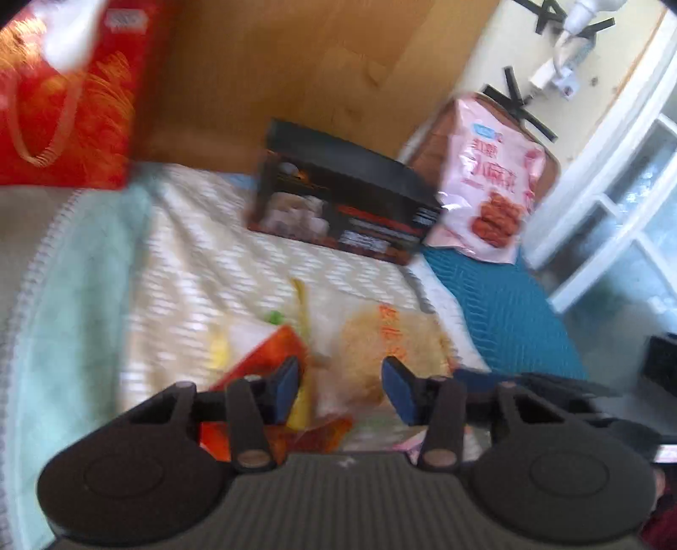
Give the pixel coordinates of a patterned bedspread. <198, 270>
What's the depth of the large pink snack bag in this frame? A rough figure will do. ~393 mm.
Using depth, how far is the spot at pixel <481, 149> from the spot at pixel <118, 289>? A rough figure will do. ~439 mm.
